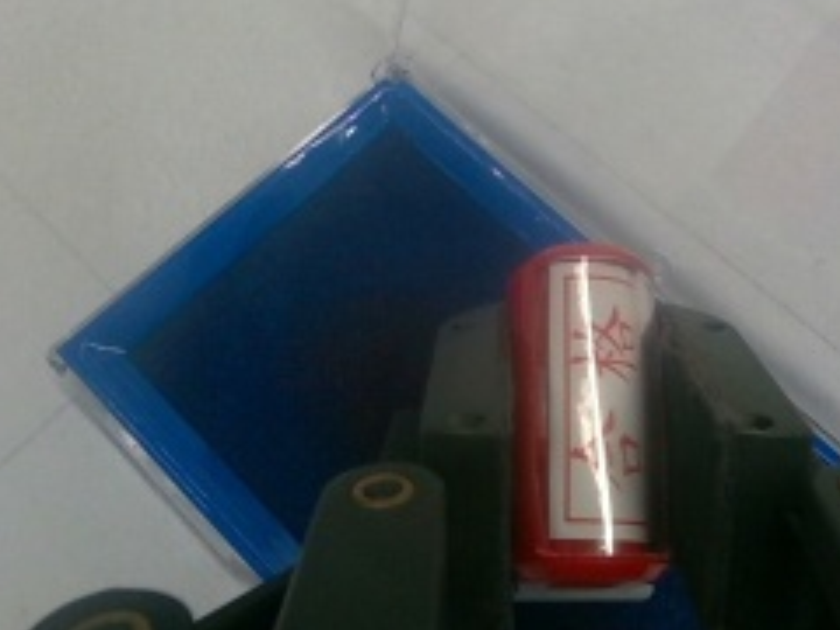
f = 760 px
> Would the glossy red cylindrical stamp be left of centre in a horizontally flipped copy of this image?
Yes
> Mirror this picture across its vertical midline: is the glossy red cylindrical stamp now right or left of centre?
Left
